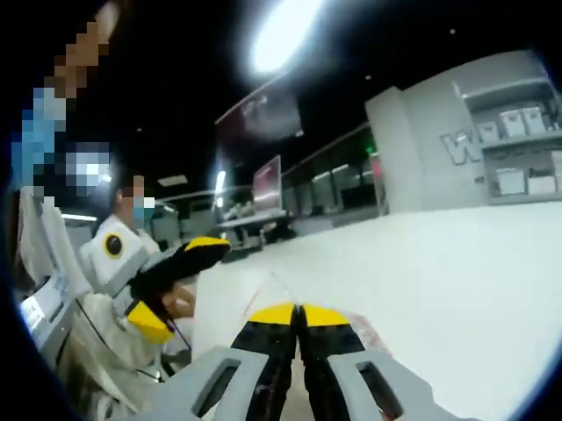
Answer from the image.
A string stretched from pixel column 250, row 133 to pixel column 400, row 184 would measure 2502 millimeters.
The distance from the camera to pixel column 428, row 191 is 2119 millimeters.
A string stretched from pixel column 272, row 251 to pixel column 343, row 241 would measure 245 millimeters.
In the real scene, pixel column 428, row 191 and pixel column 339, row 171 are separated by 1968 millimeters, point to point.
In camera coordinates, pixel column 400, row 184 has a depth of 2494 millimeters.
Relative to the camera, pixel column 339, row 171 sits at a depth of 3738 millimeters.
